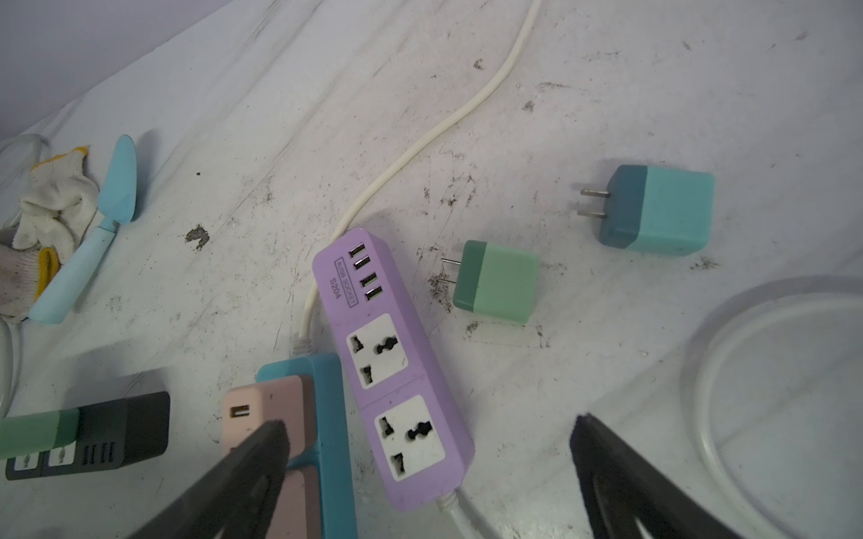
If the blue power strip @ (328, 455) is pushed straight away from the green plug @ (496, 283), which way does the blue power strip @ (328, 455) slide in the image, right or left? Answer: Left.
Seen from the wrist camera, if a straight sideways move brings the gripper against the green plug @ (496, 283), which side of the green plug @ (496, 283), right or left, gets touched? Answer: Left.
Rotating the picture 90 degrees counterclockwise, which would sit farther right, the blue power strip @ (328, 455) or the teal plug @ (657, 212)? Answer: The blue power strip.
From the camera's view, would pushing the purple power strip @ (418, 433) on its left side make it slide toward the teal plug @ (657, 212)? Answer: Yes.
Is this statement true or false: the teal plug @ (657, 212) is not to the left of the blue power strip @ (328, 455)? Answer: True.
